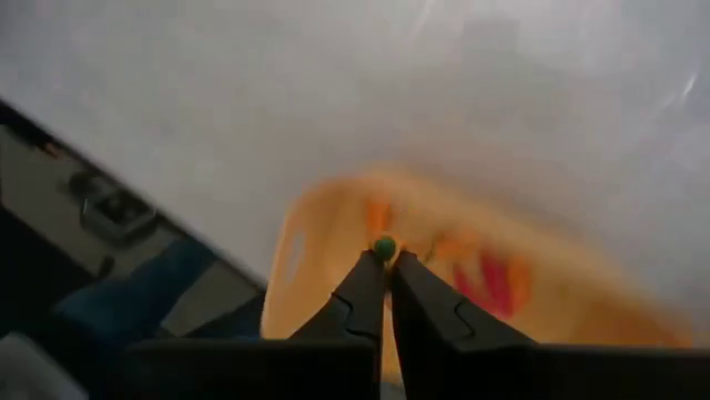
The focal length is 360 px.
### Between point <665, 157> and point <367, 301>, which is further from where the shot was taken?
point <665, 157>

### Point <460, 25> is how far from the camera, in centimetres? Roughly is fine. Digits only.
21

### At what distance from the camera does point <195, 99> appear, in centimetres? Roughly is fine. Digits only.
28

